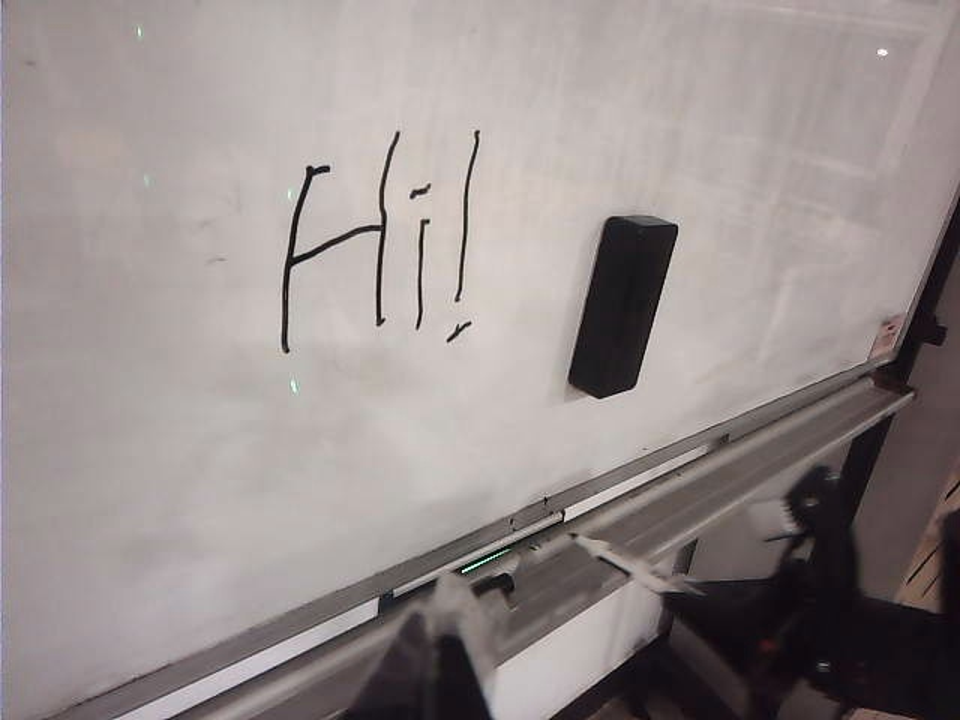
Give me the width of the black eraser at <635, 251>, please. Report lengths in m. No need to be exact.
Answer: 0.05 metres
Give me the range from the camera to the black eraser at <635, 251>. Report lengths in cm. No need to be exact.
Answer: 43 centimetres
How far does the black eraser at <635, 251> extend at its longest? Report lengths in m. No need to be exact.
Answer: 0.13 metres
